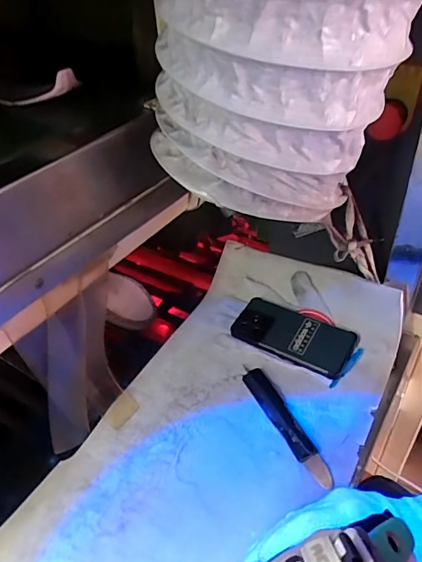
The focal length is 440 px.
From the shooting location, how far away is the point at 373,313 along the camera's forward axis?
23.49 inches

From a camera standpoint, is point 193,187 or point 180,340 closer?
point 193,187

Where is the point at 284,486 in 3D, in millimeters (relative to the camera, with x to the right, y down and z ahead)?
(80, 226, 484)

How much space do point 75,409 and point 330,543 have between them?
33.9 cm

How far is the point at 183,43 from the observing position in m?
0.351

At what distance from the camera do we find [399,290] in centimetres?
56.6

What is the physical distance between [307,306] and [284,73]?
15.45 inches

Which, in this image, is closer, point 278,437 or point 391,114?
point 391,114

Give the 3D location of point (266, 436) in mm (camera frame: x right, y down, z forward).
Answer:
(67, 188, 530)

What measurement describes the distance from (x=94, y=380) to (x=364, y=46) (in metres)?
0.450

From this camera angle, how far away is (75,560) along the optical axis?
17.39 inches

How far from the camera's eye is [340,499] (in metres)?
0.403

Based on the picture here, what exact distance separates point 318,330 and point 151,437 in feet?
0.875

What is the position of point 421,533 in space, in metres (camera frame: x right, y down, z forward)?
(0.188, 0.226, 0.393)

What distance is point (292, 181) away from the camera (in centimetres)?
40.8

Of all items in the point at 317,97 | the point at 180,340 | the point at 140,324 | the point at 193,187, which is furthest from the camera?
the point at 140,324

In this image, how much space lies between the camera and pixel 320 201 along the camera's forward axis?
1.424 feet

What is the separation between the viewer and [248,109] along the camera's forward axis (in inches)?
13.82

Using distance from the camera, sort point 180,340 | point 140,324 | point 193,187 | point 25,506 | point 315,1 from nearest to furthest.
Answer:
point 315,1 < point 193,187 < point 25,506 < point 180,340 < point 140,324

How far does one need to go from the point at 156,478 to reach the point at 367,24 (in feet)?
1.575

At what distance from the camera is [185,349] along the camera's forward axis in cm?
63.6

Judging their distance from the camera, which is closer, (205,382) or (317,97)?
(317,97)

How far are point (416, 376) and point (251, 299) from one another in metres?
0.285
